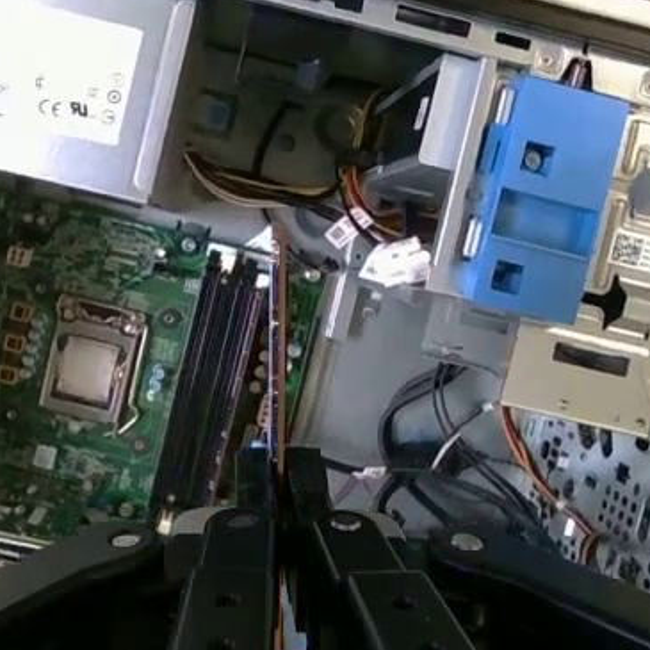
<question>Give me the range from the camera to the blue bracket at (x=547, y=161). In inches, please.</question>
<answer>The depth is 10 inches.</answer>
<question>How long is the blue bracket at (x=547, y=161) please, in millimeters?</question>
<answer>That's around 81 millimeters.</answer>
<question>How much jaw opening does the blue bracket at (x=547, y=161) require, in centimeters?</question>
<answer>Close to 4 centimeters.</answer>
